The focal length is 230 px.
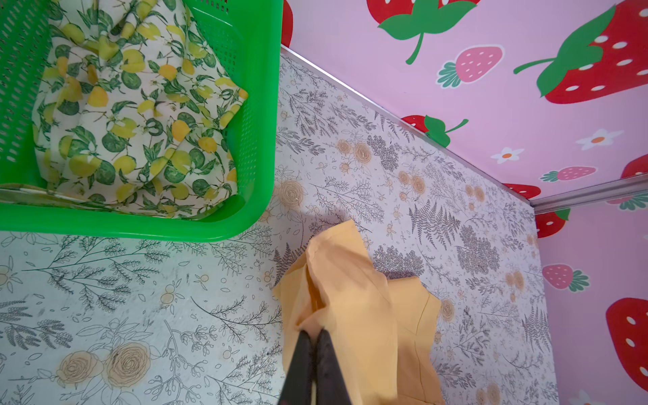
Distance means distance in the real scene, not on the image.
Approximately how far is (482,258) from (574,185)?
0.40 meters

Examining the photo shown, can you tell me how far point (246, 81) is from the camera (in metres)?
0.35

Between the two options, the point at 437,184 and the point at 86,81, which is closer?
the point at 86,81

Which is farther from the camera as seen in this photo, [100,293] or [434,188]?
[434,188]

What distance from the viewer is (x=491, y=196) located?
0.57 m

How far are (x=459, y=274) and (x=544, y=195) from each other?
0.48 metres

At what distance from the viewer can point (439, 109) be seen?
0.47 meters

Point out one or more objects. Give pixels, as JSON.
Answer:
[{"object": "mustard skirt", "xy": [350, 298]}]

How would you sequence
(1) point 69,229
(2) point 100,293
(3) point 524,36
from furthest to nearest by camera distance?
(3) point 524,36 → (2) point 100,293 → (1) point 69,229

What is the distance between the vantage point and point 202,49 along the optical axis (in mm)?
317

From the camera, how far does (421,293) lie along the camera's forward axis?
15.22 inches

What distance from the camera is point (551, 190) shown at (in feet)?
2.14

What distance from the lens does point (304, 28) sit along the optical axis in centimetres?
36.5

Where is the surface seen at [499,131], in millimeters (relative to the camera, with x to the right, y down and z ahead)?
(410, -163, 505)

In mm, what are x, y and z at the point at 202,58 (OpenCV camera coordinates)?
(-160, -198, 318)

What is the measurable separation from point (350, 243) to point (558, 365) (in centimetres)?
70.3

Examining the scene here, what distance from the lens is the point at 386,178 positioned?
17.25 inches

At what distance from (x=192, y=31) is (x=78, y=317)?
13.64 inches
